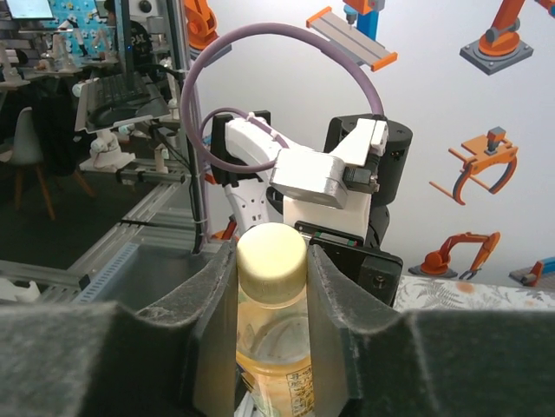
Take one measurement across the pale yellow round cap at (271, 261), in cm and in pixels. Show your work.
Real span ≈ 3.2 cm
Edge pixels: (271, 222), (271, 303)
Span in pixels = 303 − 222 = 81 px
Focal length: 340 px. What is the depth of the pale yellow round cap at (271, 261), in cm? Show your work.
Depth = focal length × real span / span in pixels = 340 × 3.2 / 81 = 13.4 cm
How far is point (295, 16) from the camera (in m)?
0.667
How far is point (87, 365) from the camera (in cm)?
3.1
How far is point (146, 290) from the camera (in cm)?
79.8
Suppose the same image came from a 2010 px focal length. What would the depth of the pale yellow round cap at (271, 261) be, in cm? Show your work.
Depth = focal length × real span / span in pixels = 2010 × 3.2 / 81 = 79.4 cm
